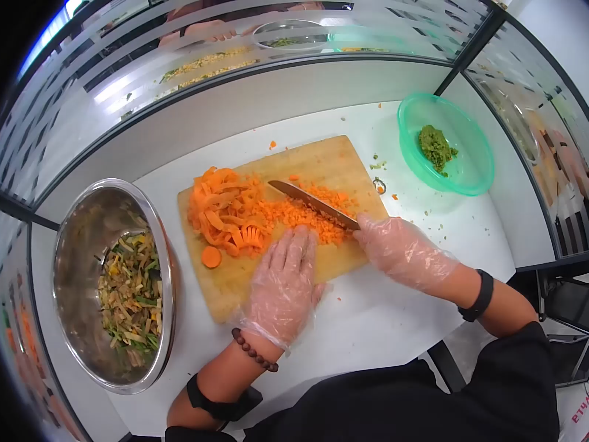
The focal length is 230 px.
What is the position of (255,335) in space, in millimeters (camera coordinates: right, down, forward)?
(-46, 124, 225)

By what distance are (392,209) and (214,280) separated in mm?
313

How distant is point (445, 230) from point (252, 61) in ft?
1.917

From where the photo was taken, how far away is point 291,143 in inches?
15.58

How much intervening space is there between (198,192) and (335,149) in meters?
0.231

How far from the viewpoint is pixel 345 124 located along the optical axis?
409 mm

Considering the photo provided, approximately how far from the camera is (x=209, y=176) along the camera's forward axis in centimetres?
31.5

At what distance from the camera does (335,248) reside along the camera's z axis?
32.6 centimetres

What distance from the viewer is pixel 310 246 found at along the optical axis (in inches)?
12.01

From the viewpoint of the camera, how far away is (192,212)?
304 mm

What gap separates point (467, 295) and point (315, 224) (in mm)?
233

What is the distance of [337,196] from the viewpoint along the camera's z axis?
34.5 centimetres

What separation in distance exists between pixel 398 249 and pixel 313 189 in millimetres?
161

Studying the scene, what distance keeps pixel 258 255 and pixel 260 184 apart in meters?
0.110

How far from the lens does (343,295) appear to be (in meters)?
0.324

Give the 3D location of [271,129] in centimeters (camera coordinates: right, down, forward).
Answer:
(-4.8, -17.2, 40.1)

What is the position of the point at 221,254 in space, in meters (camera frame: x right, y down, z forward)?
(-0.109, 0.047, 0.322)

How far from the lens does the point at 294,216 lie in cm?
33.0
